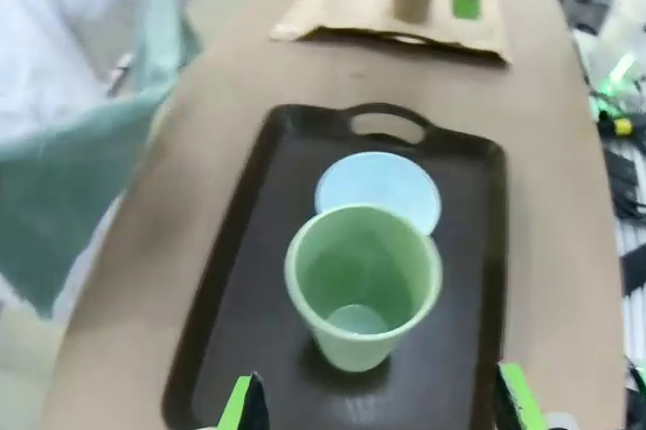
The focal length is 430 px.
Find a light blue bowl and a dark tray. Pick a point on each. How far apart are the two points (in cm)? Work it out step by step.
Light blue bowl: pixel (379, 188), depth ≈ 39.9 cm
Dark tray: pixel (460, 341), depth ≈ 38.9 cm
Offset in the image plane ≈ 16.5 cm
Depth offset = 39.9 − 38.9 = 1.0 cm
Straight-line distance = √(offset in the image plane² + depth offset²) = √(16.5² + 1.0²) = 16.5 cm
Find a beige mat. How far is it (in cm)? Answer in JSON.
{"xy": [333, 2], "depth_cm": 63.3}
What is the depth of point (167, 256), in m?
0.42
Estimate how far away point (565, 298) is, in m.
0.42
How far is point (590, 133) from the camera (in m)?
0.54
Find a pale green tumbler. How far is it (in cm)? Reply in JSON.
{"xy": [361, 288], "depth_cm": 36.4}
